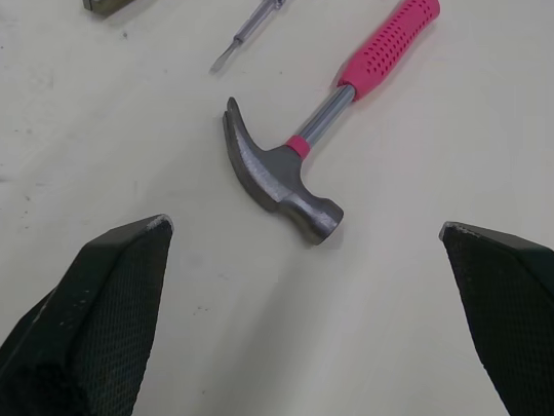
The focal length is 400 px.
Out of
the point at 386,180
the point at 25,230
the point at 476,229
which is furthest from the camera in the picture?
the point at 386,180

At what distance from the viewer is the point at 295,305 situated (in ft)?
0.570

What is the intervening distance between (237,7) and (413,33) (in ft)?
0.343

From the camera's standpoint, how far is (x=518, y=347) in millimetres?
72

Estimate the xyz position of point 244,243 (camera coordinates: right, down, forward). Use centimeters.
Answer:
(-1.4, 1.6, 17.6)

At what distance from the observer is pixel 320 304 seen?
0.581 feet

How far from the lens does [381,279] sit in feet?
0.619

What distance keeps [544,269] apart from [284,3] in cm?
20.5

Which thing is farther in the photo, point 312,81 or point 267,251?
point 312,81

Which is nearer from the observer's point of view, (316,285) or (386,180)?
(316,285)

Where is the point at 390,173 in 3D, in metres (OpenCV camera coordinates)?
(0.060, -0.018, 0.211)

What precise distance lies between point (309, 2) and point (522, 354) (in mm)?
218

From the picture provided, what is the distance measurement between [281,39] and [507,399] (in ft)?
0.639

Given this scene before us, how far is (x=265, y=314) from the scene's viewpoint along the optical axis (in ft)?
0.554

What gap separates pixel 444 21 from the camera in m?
0.263

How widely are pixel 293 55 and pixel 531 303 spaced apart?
18.1cm

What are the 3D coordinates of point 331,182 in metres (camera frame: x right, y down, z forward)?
(0.027, -0.013, 0.198)

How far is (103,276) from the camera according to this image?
6.6cm

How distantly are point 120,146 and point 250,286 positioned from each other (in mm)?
82

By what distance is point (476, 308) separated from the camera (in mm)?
87

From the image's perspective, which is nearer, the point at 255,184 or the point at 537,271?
the point at 537,271

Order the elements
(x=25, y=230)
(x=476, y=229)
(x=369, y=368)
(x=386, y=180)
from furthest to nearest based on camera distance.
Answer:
1. (x=386, y=180)
2. (x=369, y=368)
3. (x=25, y=230)
4. (x=476, y=229)

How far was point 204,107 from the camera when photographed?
19.0cm
